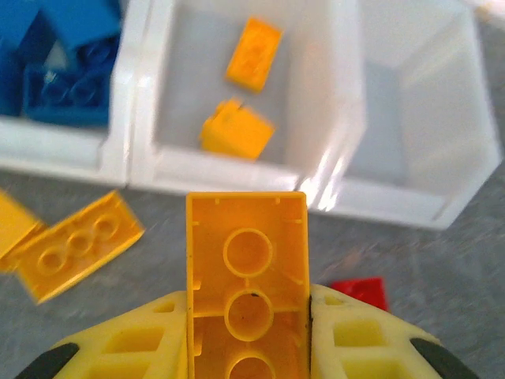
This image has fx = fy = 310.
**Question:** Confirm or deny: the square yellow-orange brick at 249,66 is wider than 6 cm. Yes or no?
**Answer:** No.

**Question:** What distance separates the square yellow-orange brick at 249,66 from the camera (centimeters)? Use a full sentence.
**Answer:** The scene depth at the square yellow-orange brick at 249,66 is 25 cm.

